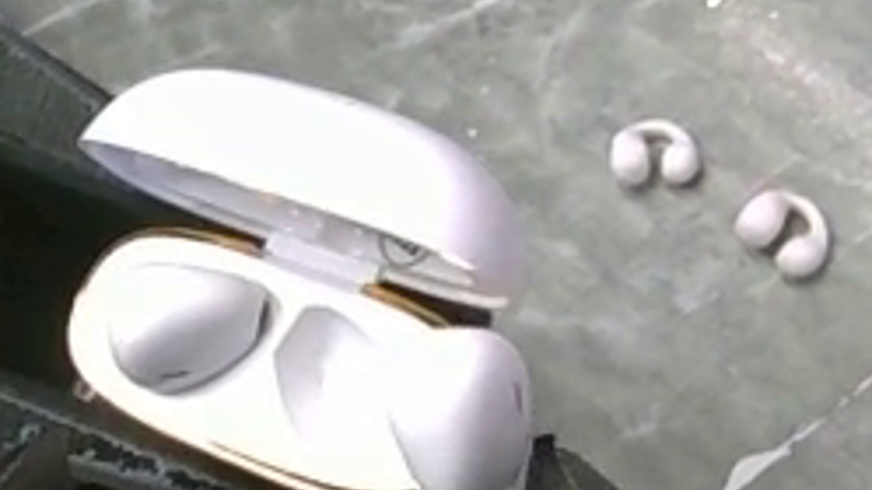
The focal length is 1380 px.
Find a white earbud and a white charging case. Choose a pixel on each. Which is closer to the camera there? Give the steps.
White earbud: at (772, 208), depth ≈ 41.1 cm
White charging case: at (341, 204), depth ≈ 13.8 cm
Comparison: 13.8 < 41.1
Closer: white charging case
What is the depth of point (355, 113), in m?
0.14
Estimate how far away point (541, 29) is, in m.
0.47
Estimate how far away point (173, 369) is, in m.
0.15
